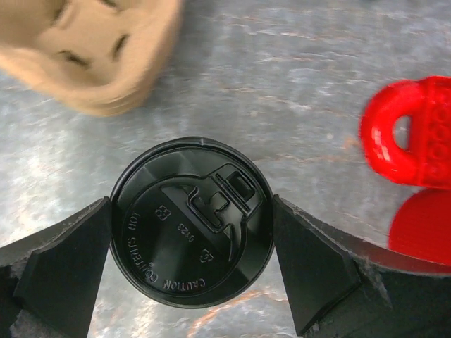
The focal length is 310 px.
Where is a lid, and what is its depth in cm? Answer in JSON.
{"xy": [192, 195], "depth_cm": 14.6}
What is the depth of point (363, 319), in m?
0.069
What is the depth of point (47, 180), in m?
0.242
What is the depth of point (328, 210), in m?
0.273
